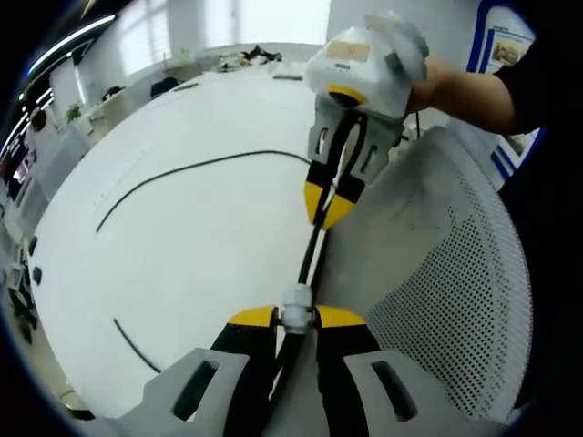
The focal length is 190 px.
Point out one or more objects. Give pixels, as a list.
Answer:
- black cable (309, 254)
- small white cable gland (296, 305)

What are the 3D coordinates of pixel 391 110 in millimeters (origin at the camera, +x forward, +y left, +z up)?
(96, -61, 68)

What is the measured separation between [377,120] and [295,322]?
16.1 centimetres

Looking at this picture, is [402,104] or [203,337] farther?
[203,337]

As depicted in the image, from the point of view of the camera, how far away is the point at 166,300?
226 mm

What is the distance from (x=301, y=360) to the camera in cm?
20.5

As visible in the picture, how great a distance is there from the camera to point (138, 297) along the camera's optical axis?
0.22 m

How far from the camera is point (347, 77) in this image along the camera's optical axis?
81 mm

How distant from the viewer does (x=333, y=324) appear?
0.09 meters

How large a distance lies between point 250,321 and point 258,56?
5.746ft

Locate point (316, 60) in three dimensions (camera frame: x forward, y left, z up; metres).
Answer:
(0.085, -0.013, 0.094)

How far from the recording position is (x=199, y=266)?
26.5 cm

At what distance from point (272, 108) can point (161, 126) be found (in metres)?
0.43

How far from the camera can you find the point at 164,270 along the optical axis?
0.25 metres

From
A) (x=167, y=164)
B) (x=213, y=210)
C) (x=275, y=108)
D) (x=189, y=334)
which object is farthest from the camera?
(x=275, y=108)

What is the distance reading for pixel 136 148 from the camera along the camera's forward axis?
45.5cm

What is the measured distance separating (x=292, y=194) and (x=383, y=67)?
293mm

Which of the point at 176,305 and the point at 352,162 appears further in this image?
the point at 176,305
